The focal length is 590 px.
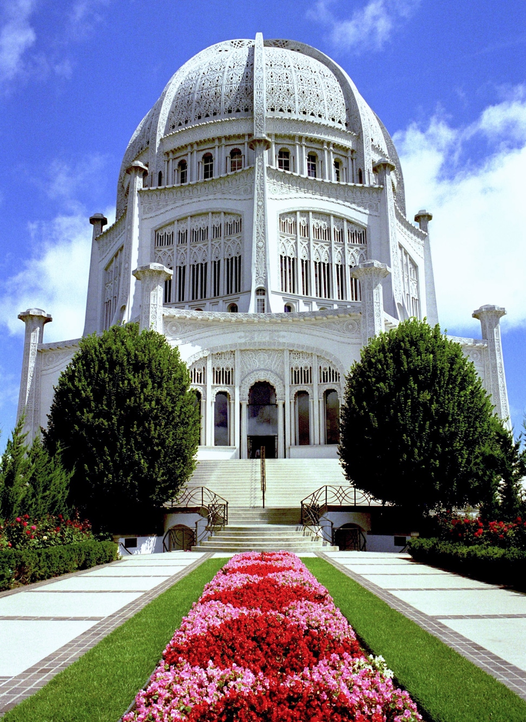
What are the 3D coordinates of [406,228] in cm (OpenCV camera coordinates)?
(1179, -1086, 4866)

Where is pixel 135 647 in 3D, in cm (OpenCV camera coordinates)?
(-143, 320, 663)

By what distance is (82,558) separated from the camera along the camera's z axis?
14.8 m

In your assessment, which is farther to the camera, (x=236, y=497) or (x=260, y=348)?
(x=260, y=348)

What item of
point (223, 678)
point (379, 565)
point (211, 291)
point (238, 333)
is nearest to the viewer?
point (223, 678)

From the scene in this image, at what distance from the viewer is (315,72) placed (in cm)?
4962

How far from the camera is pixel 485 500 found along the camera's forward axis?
2103 cm

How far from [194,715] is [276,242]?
38658 millimetres

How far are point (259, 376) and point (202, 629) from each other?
27746mm

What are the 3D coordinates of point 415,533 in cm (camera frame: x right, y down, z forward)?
(519, 590, 2022)

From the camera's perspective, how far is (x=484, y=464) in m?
21.0

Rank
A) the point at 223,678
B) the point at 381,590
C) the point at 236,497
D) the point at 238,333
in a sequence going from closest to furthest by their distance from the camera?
the point at 223,678
the point at 381,590
the point at 236,497
the point at 238,333

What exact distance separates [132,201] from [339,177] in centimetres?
1647

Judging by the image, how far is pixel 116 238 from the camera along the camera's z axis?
47594 mm

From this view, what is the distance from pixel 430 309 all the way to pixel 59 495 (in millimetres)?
38037

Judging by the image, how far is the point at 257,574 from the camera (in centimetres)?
984

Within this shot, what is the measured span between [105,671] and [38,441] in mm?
13688

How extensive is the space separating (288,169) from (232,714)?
45633 mm

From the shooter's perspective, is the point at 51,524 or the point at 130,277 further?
the point at 130,277

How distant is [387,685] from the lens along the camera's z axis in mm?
4547

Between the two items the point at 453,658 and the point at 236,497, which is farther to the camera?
the point at 236,497

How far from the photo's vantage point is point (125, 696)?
16.7ft

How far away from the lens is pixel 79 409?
21391 mm
